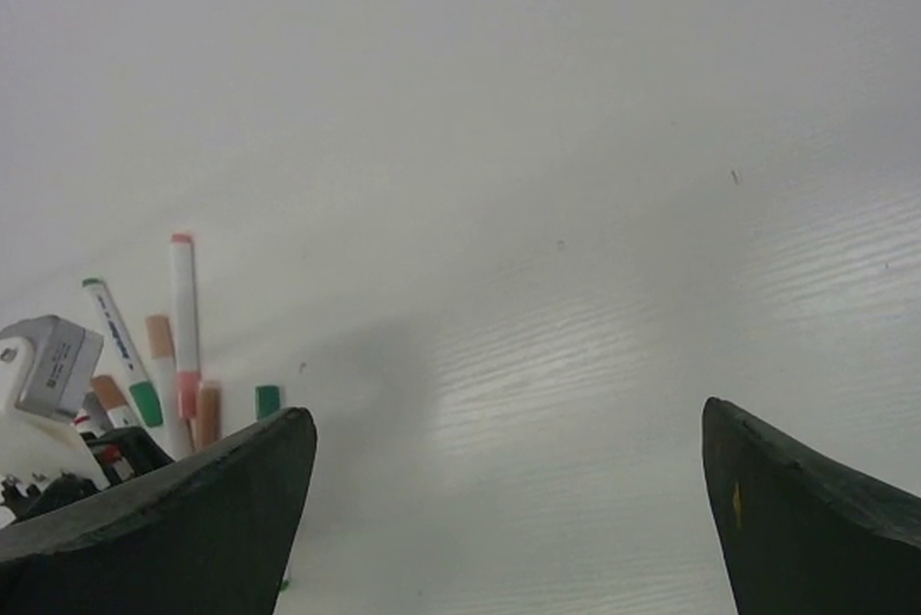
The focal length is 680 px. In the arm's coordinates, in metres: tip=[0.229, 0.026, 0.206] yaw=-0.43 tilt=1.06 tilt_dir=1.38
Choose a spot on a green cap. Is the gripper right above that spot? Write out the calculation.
Green cap: pixel (145, 396)
Where the gripper would land: (673, 419)
Gap right in the image ≈ -0.348 m
Gap up in the image ≈ 0.020 m
Image right, in the arm's axes = (cos(yaw), sin(yaw)) = (cos(-0.43), sin(-0.43)) = (0.909, -0.417)
Image up, in the arm's axes = (-sin(yaw), cos(yaw)) = (0.417, 0.909)
Move = gap right × image right + gap up × image up = -0.348 × (0.909, -0.417) + 0.020 × (0.417, 0.909) = (-0.308, 0.163) m
Goal = tip + move = (0.229, 0.026) + (-0.308, 0.163) = (-0.079, 0.189) m
Length of the move = √((-0.308)² + 0.163²) = 0.348 m
Lined up (within 0.02 m)? 0.348 ≥ 0.02, so no
